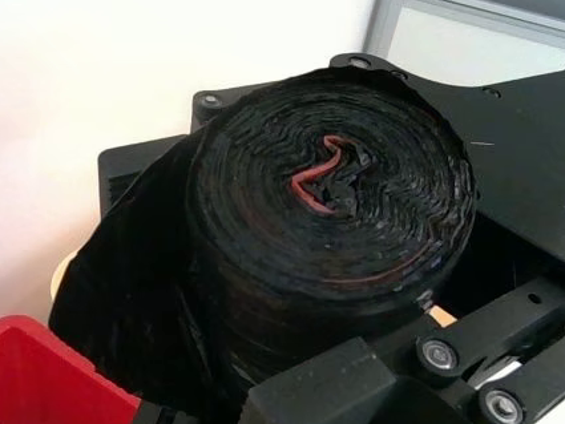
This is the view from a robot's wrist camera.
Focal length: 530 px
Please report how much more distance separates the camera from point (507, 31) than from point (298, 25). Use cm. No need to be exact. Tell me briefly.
Point (507, 31) sits 20 cm further back.

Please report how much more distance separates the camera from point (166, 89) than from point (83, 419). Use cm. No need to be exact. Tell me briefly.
Point (166, 89) sits 13 cm further back.

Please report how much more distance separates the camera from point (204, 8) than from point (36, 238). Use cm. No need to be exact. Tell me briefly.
Point (204, 8) sits 8 cm further back.

